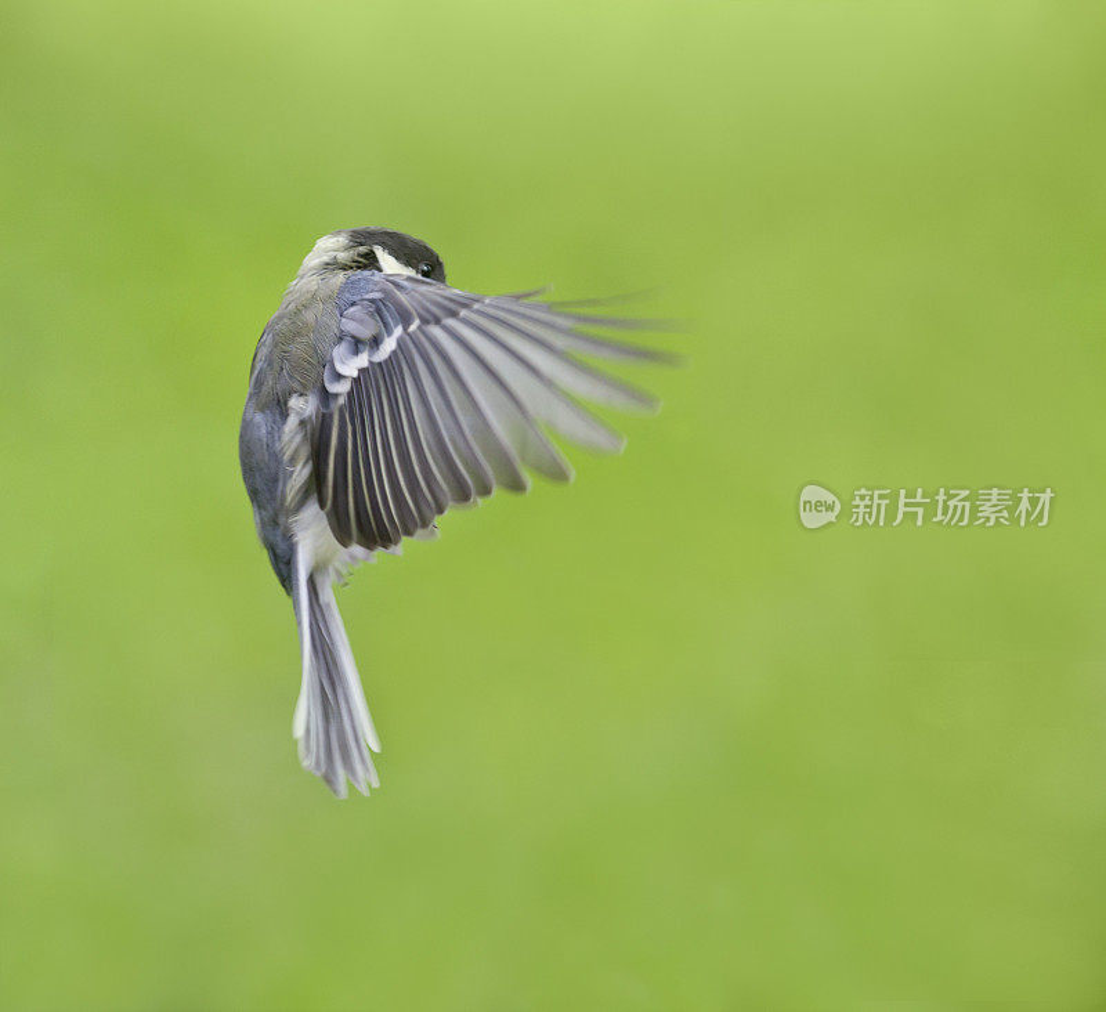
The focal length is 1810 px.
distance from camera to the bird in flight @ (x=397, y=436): 42.0 centimetres
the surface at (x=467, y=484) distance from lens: 39.6 centimetres
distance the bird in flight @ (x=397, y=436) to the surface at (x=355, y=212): 21.3 centimetres
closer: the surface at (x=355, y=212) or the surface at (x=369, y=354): the surface at (x=369, y=354)
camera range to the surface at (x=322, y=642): 46.2 centimetres
